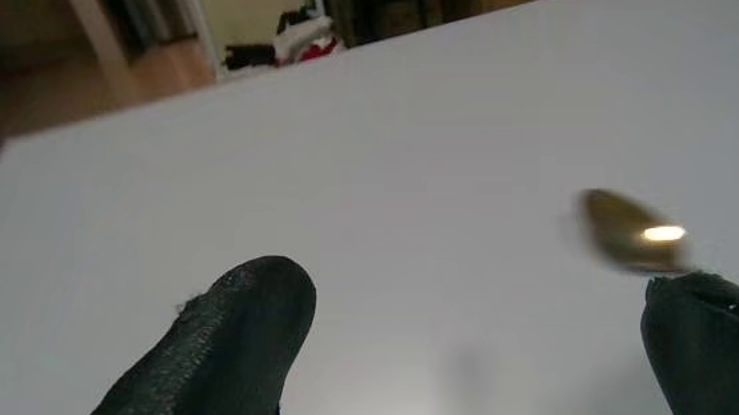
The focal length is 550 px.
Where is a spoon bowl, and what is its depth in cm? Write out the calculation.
Position in the image: (627, 224)
Opposite edges: (579, 209), (691, 265)
Size in the image = √((691 - 579)² + (265 - 209)²) = 125 px
Real size ≈ 5.9 cm
Depth = focal length · real size / size in the image = 550 · 5.9 / 125 = 26.0 cm
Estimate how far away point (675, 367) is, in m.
0.093
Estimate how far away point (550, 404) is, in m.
0.197
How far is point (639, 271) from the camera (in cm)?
24.7
